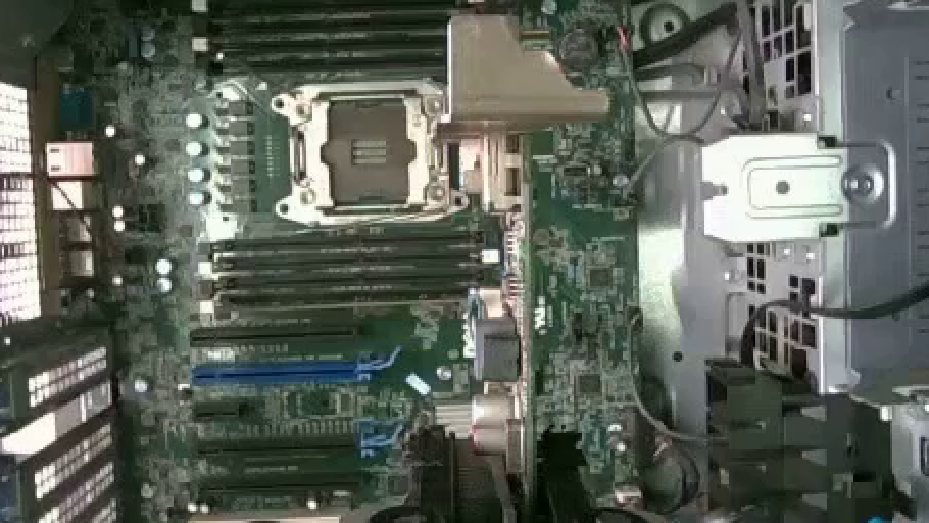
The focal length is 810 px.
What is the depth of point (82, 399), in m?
0.393
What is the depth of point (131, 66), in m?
0.427
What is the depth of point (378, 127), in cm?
42.8
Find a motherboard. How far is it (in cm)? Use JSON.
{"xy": [309, 297], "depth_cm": 43.2}
